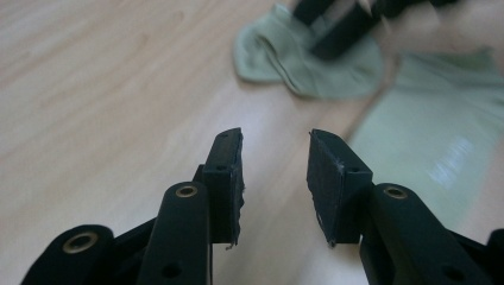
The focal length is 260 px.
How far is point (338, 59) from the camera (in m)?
0.152
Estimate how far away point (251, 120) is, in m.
0.180
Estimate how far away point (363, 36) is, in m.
0.141
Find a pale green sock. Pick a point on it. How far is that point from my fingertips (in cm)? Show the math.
Where the fingertips would meet: pixel (274, 159), depth: about 11.4 cm
Pale green sock: pixel (273, 58), depth: about 21.1 cm
Forward = object depth - fingertip depth = 21.1 - 11.4 = 9.7 cm
Right of the fingertips: about 0.8 cm
Down from the fingertips: about -7.6 cm
Straight-line distance = sqrt(forward^2 + right^2 + down^2) = sqrt(9.7^2 + 0.8^2 + (-7.6)^2) = 12.3 cm
